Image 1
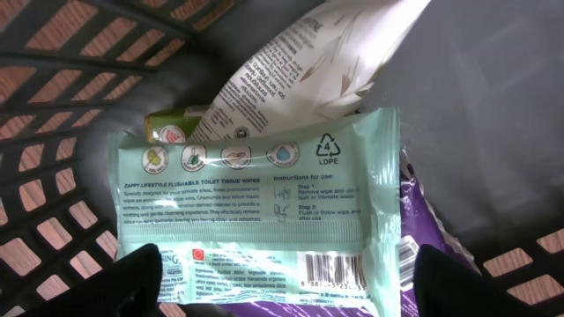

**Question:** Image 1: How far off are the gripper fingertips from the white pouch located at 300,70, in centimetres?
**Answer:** around 7.8 centimetres

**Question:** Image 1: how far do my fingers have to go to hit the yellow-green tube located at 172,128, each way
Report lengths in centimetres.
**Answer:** left by 6.5 centimetres, up by 1.5 centimetres, forward by 8.9 centimetres

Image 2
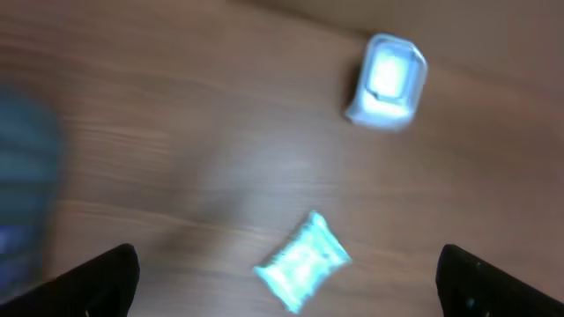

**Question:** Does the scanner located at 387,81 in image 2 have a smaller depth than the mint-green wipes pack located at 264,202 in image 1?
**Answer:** no

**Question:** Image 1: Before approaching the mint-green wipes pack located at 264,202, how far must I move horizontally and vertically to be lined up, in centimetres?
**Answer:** left by 0.6 centimetres, up by 0.7 centimetres

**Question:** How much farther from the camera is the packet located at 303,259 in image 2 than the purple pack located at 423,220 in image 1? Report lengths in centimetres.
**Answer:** 31.1 centimetres

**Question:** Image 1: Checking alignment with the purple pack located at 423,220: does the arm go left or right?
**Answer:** right

